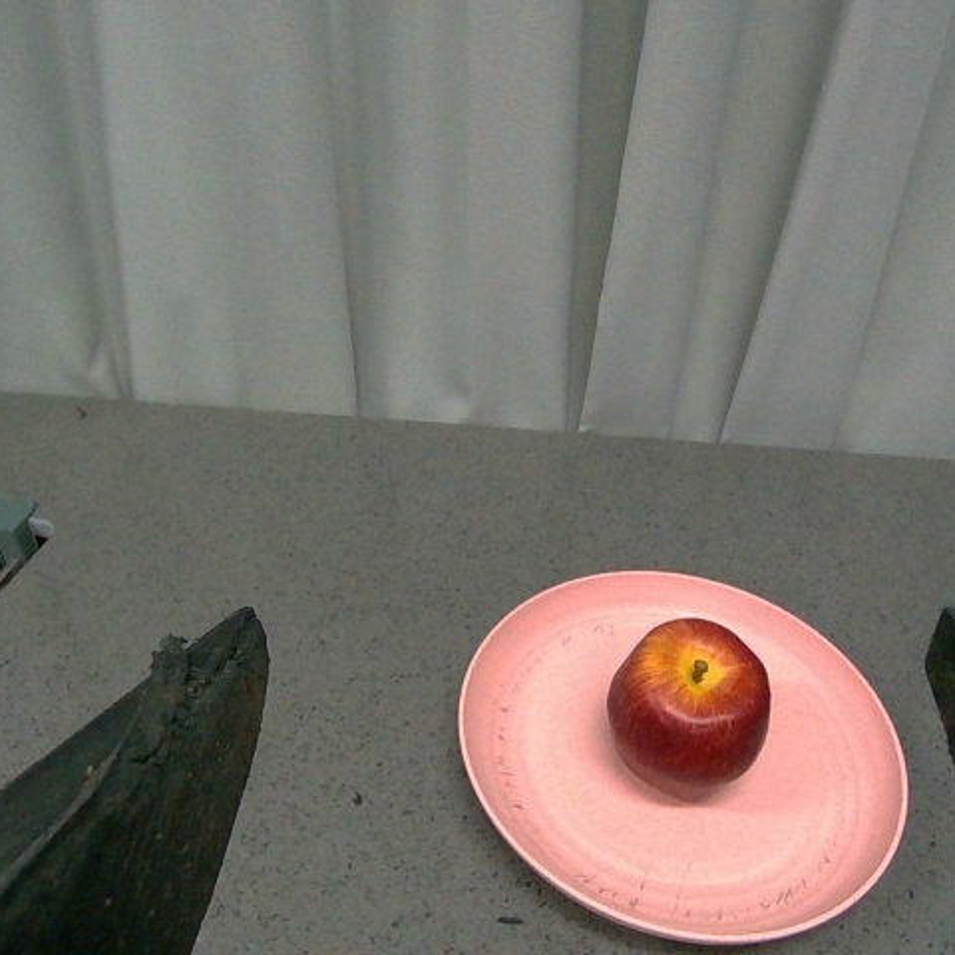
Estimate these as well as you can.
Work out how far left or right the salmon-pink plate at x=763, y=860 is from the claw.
Right 10.7 centimetres.
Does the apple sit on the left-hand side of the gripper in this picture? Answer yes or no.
No.
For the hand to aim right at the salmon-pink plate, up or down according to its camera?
Down.
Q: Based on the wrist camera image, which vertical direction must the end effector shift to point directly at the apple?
Down.
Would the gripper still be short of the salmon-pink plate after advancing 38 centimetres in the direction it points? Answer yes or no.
No.
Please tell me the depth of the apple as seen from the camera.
36.7 centimetres.
